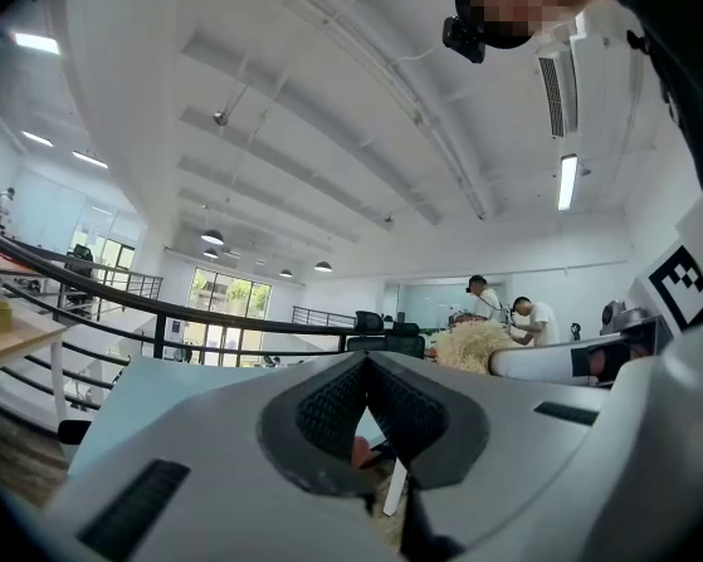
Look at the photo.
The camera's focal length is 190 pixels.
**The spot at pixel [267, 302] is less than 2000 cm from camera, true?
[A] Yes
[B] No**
[A] Yes

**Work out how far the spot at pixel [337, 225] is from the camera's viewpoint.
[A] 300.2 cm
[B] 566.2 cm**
[B] 566.2 cm

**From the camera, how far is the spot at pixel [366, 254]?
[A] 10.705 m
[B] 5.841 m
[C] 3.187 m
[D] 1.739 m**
[B] 5.841 m

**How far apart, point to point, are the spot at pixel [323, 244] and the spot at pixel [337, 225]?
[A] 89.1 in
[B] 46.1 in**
[B] 46.1 in

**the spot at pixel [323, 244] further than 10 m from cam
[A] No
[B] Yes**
[A] No

